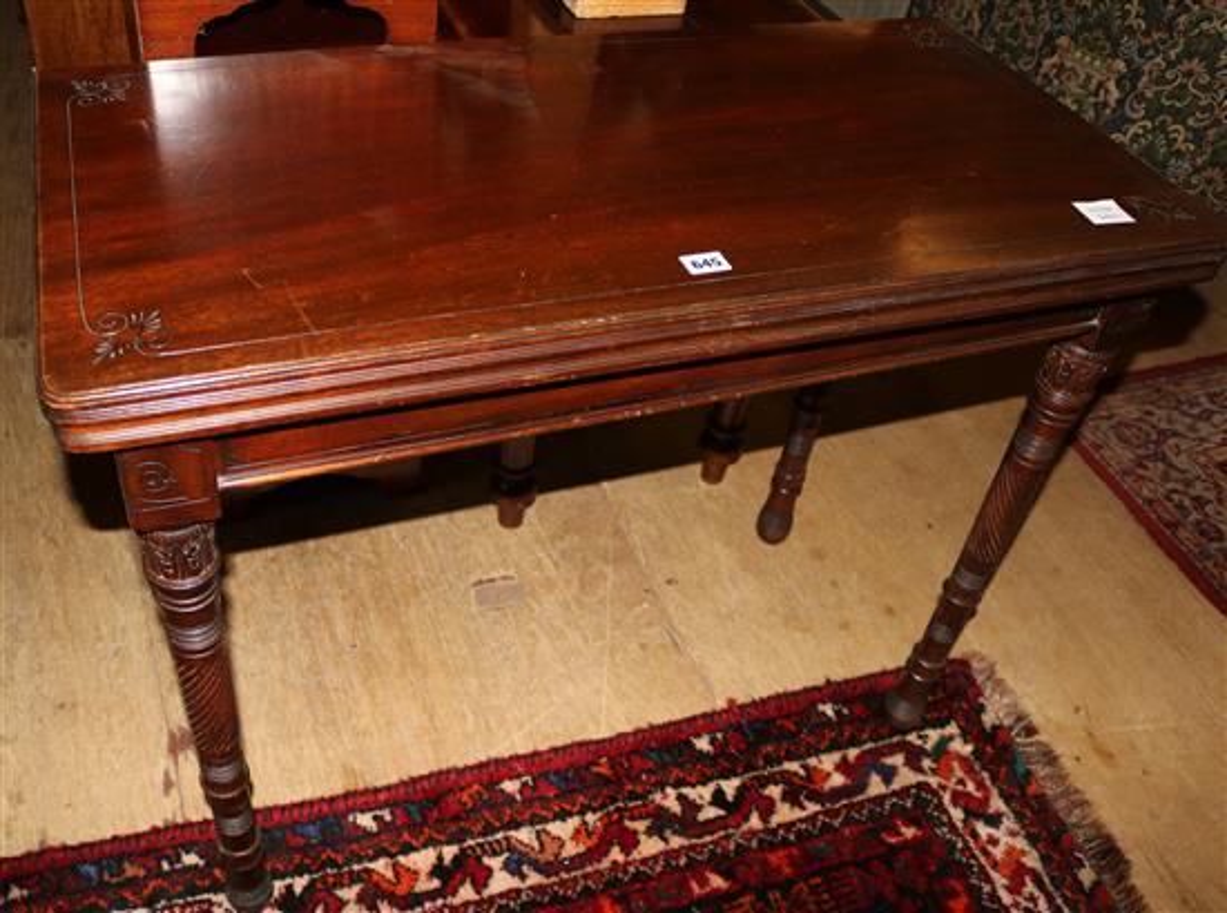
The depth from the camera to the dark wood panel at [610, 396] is 1.69 metres.
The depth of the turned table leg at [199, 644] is 1.69 metres.
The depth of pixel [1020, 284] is 1.77 metres.
